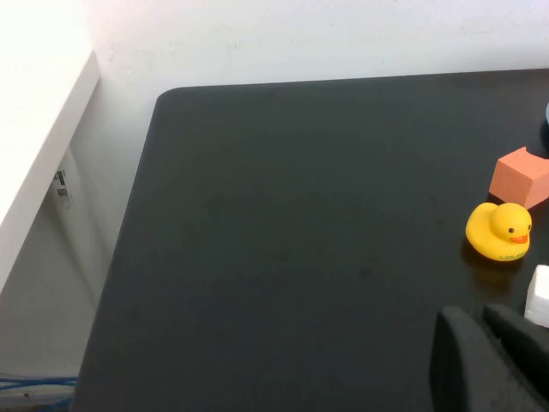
[request] The spot at pixel (x=226, y=112) vs the spot at pixel (x=51, y=322), which is nearer the lens?
[reply] The spot at pixel (x=226, y=112)
[request] Please tell me whether the spot at pixel (x=473, y=385) or the spot at pixel (x=81, y=154) is farther from the camera.
[reply] The spot at pixel (x=81, y=154)
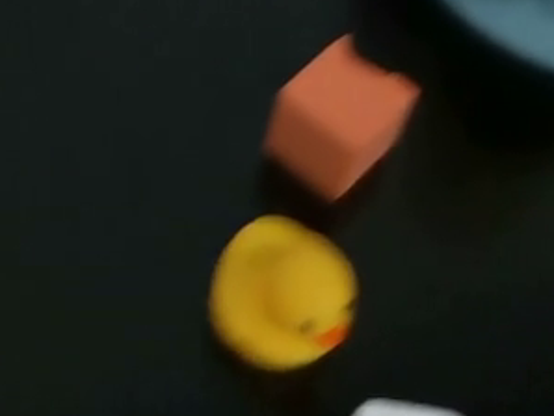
[request] The spot at pixel (x=192, y=73) vs the spot at pixel (x=45, y=355), which is nearer the lens?
[reply] The spot at pixel (x=45, y=355)
